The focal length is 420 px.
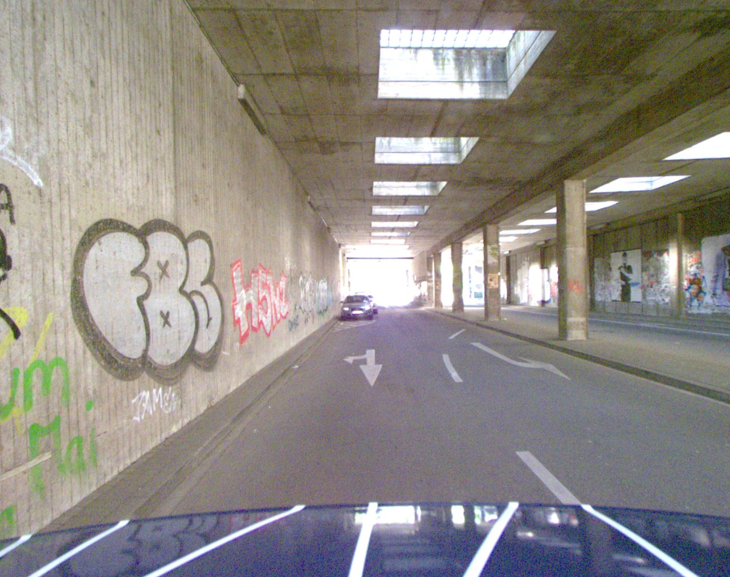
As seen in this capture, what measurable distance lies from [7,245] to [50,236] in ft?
1.17

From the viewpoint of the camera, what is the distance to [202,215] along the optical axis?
5.38m

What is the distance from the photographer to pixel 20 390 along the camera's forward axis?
2562 millimetres

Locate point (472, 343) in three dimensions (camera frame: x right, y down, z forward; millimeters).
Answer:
(3228, 1644, 12348)

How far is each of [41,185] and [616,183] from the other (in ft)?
54.4

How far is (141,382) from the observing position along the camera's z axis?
3.87 m

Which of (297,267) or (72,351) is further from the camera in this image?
(297,267)

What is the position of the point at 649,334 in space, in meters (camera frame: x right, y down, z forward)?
(9.55, 1.53, 13.68)

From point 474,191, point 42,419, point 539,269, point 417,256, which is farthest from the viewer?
point 417,256

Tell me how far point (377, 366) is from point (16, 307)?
7.36 m

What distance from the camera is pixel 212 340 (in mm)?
5639

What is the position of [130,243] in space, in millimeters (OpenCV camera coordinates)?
(-2099, -403, 3773)

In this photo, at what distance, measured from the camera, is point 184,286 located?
15.9ft

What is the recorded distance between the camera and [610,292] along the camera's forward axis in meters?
22.8

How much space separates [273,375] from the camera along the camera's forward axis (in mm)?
8158

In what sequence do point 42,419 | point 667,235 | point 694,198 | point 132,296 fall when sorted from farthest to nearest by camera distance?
1. point 667,235
2. point 694,198
3. point 132,296
4. point 42,419

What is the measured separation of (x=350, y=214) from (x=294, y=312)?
7.42m

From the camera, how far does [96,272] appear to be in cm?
333

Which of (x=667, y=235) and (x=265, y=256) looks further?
(x=667, y=235)

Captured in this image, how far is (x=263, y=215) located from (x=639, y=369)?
7.63m

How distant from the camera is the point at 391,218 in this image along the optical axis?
743 inches

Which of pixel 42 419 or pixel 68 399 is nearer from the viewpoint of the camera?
pixel 42 419

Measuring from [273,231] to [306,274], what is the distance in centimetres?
475
